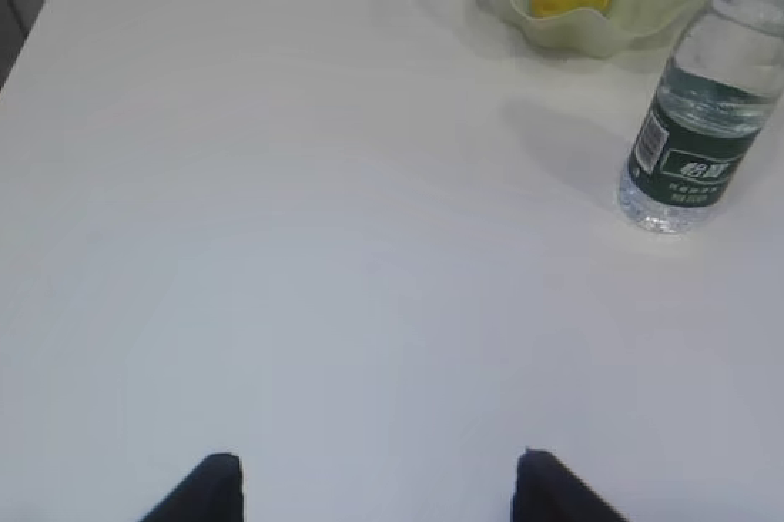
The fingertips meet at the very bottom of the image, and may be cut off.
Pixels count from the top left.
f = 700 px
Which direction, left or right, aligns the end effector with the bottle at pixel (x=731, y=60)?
right
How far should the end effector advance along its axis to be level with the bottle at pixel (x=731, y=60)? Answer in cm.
around 26.6 cm
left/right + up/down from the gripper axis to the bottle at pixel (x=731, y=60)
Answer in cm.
right by 17.5 cm, up by 6.7 cm
